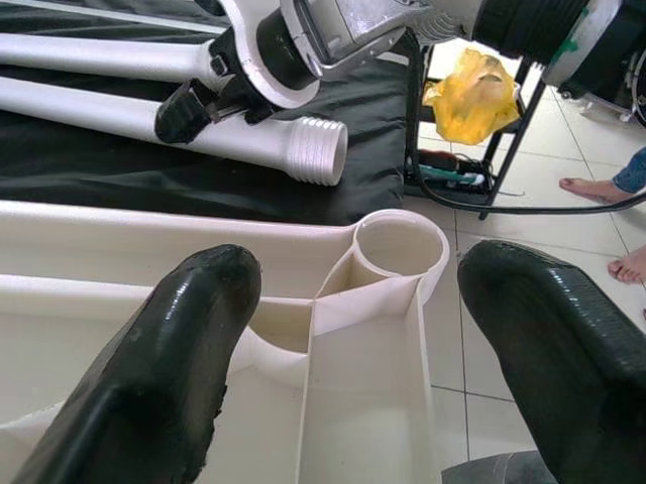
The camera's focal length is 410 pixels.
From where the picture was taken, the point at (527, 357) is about 76 mm away.
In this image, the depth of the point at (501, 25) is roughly 190 mm.
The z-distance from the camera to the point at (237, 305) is 88 mm.
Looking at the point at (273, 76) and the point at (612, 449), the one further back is the point at (273, 76).
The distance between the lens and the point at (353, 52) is 215 mm.
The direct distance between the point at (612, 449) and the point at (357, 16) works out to 203 mm.
